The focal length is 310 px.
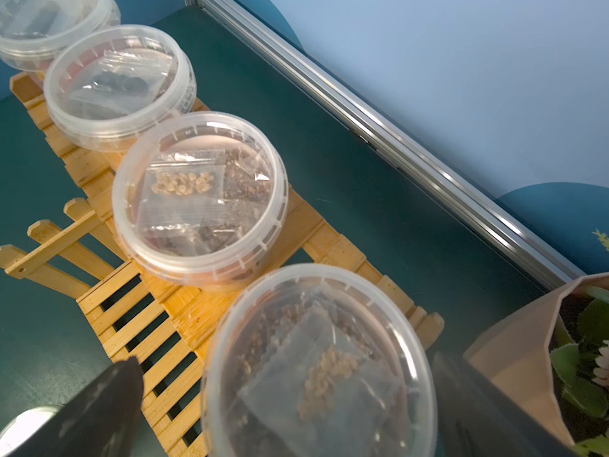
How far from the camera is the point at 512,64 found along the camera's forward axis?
340 mm

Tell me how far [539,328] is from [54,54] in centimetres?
40.6

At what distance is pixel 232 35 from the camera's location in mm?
658

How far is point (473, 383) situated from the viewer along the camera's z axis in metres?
0.09

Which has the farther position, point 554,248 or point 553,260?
point 554,248

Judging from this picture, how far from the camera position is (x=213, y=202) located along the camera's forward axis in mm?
119

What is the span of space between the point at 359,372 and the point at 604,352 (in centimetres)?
28.4

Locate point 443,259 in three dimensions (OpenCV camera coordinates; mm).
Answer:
(206, 41, 489)

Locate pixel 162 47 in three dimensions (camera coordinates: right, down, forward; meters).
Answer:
(-0.072, -0.085, 0.144)

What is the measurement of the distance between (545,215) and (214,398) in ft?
1.57

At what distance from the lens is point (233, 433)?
0.09 meters

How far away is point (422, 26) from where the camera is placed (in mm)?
379

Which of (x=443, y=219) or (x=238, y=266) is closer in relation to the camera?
(x=238, y=266)

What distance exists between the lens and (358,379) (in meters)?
0.10

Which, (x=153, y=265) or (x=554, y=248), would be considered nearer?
(x=153, y=265)

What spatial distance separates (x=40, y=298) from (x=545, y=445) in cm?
55.7

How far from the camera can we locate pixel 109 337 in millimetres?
393

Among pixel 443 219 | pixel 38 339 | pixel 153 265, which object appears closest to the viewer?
pixel 153 265

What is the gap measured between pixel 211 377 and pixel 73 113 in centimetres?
12.5

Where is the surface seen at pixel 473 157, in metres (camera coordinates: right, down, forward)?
(0.233, -0.094, 0.447)

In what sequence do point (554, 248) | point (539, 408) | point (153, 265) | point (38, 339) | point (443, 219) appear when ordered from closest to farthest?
point (153, 265)
point (539, 408)
point (38, 339)
point (554, 248)
point (443, 219)

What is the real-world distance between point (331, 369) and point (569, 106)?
1.256 feet

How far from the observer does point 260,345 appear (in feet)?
0.32
